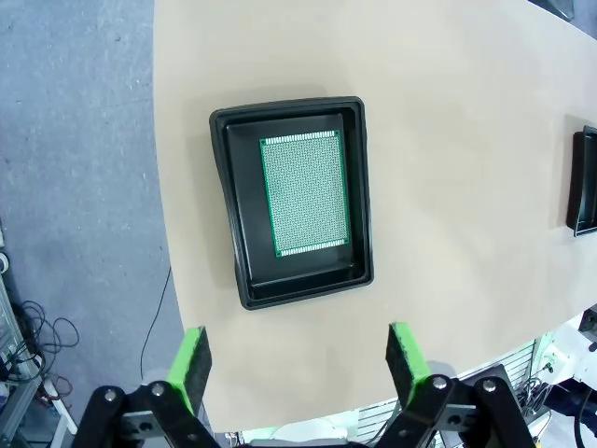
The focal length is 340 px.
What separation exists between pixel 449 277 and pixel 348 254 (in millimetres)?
159

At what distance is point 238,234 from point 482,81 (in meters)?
0.346

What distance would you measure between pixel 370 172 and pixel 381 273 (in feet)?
0.388

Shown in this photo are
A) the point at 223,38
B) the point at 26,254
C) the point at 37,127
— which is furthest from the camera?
the point at 26,254

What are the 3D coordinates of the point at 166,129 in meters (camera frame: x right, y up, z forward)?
(-0.122, 0.092, 0.286)

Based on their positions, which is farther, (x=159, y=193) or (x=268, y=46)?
(x=159, y=193)

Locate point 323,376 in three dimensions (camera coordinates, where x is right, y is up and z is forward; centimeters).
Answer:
(3.2, -19.0, 40.3)

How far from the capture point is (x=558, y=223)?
451 millimetres

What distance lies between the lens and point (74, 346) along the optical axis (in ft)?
3.901

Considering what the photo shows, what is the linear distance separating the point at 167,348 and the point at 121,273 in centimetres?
38.3

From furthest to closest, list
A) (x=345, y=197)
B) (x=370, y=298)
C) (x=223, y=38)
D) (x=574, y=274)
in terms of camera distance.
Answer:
(x=574, y=274), (x=370, y=298), (x=345, y=197), (x=223, y=38)

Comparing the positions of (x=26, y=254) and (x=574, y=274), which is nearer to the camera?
(x=574, y=274)

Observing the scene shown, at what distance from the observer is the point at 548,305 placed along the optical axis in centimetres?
50.3

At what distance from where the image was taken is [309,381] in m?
0.400

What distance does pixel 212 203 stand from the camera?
1.034 feet

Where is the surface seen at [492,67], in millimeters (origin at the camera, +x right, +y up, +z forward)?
(250, 207, 348)

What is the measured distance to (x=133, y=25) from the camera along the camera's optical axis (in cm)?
91.8

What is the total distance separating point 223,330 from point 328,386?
0.166 m

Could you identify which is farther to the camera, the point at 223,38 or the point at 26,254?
the point at 26,254

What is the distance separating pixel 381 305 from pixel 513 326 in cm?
29.5

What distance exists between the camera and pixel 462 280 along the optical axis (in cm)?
41.8

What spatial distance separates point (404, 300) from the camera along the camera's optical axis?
0.401m

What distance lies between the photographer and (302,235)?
1.121 feet
